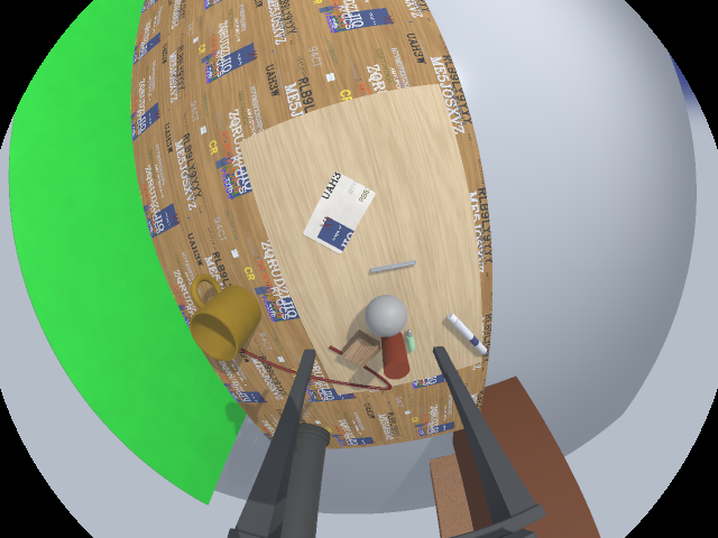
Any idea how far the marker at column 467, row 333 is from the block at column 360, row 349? ~6.2 in
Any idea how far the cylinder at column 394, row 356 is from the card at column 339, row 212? ~7.3 in
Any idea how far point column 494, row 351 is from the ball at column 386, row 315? ~46.1 in
